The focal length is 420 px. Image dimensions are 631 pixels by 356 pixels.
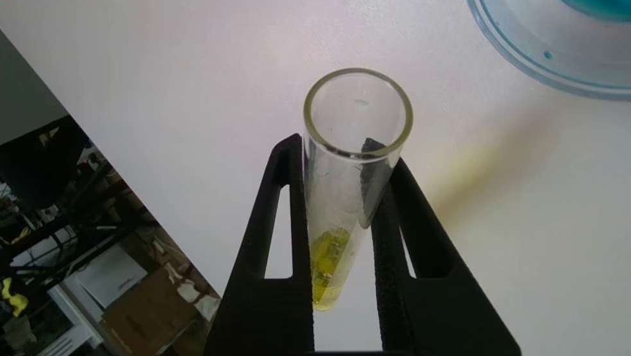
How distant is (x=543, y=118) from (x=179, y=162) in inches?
10.77

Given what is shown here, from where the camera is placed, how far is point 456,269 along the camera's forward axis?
0.274ft

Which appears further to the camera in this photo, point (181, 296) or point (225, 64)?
point (181, 296)

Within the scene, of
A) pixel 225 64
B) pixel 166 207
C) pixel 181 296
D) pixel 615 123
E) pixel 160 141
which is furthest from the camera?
pixel 181 296

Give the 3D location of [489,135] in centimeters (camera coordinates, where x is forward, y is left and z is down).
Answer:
(18.7, -7.7, -1.9)

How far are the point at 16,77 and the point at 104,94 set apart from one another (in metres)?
0.389

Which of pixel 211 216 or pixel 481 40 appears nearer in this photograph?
pixel 481 40

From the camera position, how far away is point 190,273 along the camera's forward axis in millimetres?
2292

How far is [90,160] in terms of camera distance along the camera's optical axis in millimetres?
2315

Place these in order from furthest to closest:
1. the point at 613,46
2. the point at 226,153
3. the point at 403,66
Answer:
1. the point at 226,153
2. the point at 403,66
3. the point at 613,46

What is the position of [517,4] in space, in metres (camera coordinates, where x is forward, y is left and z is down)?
(0.137, -0.067, -0.057)

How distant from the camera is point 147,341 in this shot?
2.180 m

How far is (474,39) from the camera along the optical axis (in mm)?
170

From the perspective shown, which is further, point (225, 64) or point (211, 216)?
point (211, 216)

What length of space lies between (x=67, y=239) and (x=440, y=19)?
248.6 cm

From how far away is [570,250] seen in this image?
19.3 centimetres

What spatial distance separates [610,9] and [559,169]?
6.4cm

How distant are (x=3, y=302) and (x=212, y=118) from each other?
185.1cm

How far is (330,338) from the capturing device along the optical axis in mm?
351

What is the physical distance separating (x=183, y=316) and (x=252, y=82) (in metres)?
2.364

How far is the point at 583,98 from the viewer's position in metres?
0.159

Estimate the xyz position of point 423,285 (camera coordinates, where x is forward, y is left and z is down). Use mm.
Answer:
(81, -21, 20)

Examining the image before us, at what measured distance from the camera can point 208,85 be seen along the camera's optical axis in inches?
10.92
